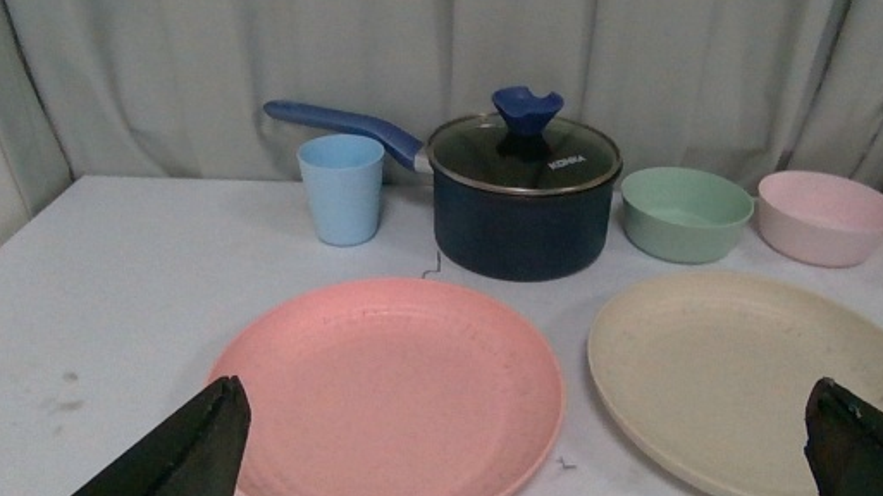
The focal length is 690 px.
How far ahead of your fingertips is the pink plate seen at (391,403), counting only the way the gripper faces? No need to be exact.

~26 cm

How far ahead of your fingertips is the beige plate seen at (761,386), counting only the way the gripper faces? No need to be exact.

~28 cm

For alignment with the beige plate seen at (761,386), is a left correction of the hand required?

no

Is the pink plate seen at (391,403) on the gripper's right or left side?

left

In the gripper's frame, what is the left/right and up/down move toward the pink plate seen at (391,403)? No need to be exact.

left 5 cm, then down 25 cm

